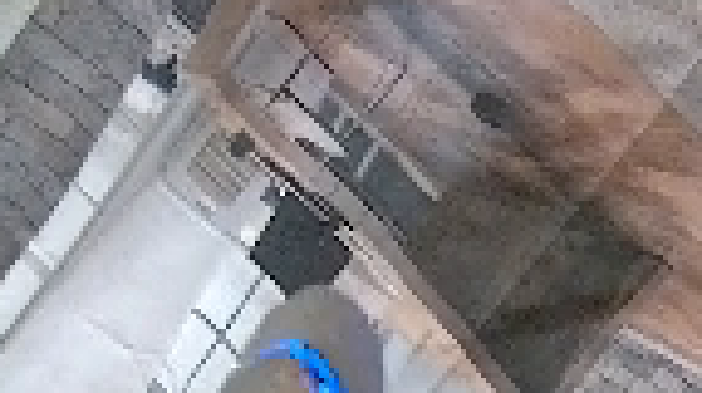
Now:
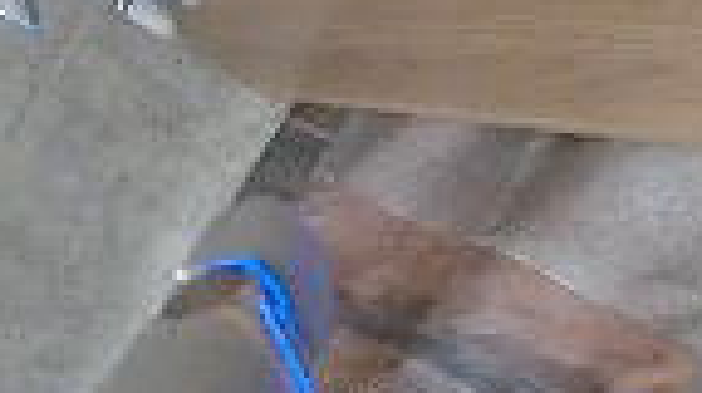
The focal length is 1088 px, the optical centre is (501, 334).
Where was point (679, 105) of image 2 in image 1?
out of view
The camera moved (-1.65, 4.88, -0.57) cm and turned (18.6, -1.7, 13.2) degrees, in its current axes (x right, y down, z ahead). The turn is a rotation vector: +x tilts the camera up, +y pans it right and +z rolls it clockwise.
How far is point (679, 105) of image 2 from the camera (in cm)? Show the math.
In image 1: out of view, so can't triangulate
Estimated depth ≈ 67.5 cm
